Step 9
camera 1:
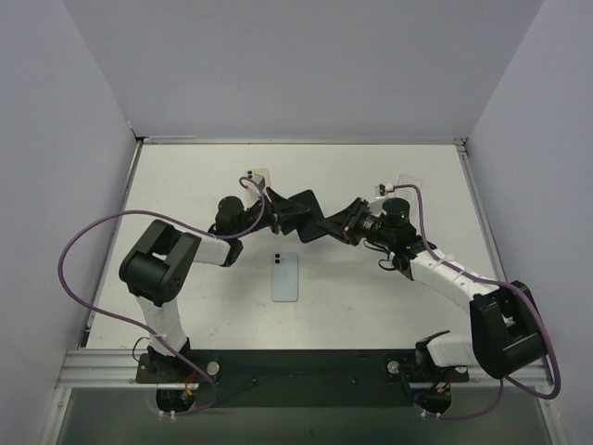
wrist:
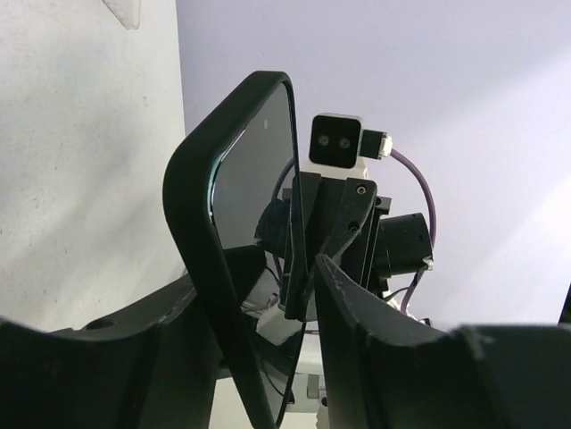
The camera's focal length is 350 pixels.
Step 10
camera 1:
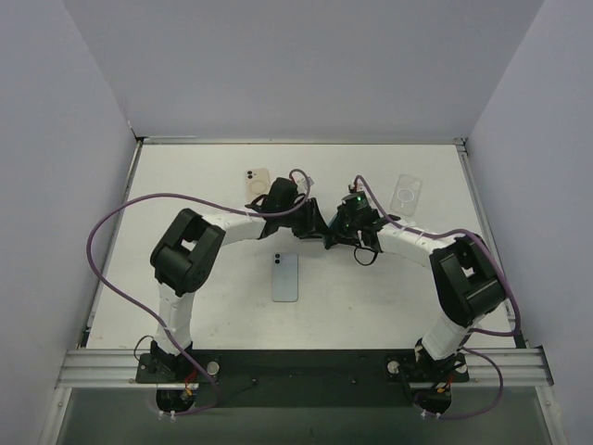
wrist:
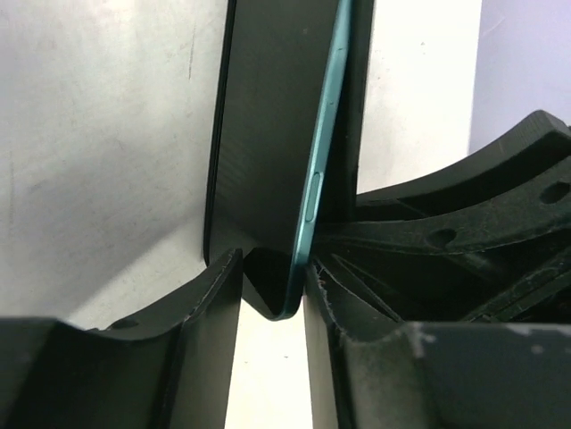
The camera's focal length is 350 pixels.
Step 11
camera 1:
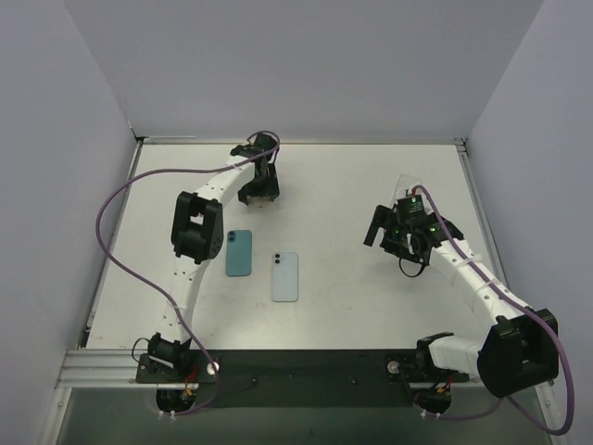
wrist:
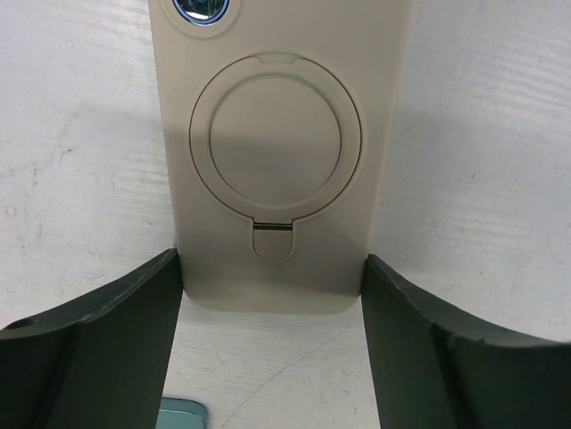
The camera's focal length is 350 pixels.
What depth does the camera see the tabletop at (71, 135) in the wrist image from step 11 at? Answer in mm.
128 mm

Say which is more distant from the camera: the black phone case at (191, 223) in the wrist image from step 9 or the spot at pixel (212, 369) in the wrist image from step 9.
The spot at pixel (212, 369) in the wrist image from step 9

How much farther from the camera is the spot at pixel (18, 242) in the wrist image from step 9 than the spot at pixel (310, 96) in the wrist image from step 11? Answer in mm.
125 mm

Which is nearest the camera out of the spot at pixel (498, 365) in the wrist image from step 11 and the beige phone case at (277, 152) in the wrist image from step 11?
The spot at pixel (498, 365) in the wrist image from step 11

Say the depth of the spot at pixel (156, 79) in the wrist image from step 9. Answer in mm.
486 mm

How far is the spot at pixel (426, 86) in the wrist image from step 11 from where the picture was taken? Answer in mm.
118 mm

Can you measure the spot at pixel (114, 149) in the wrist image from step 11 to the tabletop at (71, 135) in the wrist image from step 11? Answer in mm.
16 mm

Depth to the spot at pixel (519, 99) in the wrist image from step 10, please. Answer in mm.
507 mm

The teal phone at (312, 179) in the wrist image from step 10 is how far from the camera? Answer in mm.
123 mm

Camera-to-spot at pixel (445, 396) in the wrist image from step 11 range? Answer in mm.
67 mm

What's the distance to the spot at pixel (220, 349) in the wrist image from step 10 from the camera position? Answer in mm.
103 mm

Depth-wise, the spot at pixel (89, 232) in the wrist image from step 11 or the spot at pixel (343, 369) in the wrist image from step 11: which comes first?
The spot at pixel (89, 232) in the wrist image from step 11

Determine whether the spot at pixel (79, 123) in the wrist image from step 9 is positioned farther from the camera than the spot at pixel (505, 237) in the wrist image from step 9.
No

